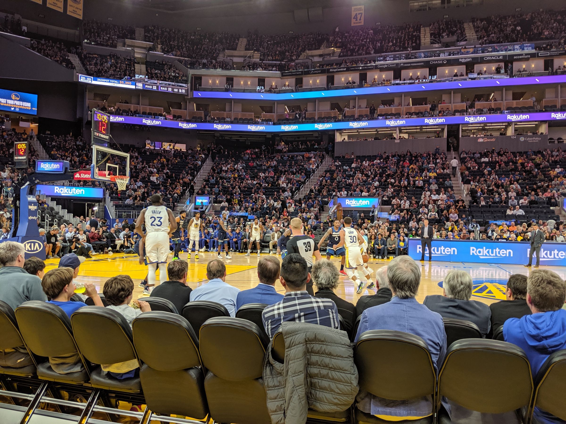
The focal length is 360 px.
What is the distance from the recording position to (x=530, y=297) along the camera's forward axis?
2.49 m

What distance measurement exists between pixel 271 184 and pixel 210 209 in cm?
553

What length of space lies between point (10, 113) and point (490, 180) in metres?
38.6

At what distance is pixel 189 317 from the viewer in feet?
9.57

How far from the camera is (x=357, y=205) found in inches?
965

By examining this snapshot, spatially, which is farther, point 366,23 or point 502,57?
point 366,23

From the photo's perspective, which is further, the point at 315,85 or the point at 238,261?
the point at 315,85

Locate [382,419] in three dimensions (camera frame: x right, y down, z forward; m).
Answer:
(0.62, 1.31, 2.28)

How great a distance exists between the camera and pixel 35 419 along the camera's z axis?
2863 mm

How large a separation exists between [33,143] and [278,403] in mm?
34299

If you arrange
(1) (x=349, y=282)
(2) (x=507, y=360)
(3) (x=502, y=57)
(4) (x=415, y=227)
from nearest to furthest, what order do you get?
1. (2) (x=507, y=360)
2. (1) (x=349, y=282)
3. (4) (x=415, y=227)
4. (3) (x=502, y=57)

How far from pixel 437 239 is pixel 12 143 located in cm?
3068

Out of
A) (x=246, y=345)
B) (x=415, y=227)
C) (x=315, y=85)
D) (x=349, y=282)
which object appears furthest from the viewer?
(x=315, y=85)

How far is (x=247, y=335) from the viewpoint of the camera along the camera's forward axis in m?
2.28

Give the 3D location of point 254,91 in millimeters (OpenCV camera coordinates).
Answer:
(-2781, -11731, 35250)

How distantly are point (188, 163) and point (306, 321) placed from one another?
108 feet

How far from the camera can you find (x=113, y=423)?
9.22 ft

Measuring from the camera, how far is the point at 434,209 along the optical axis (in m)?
20.4

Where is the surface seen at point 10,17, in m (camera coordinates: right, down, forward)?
(-23.49, -16.75, 31.25)

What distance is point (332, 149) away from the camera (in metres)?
34.8

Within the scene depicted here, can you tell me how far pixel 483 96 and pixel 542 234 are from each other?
77.6 ft

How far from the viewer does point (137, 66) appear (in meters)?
35.7
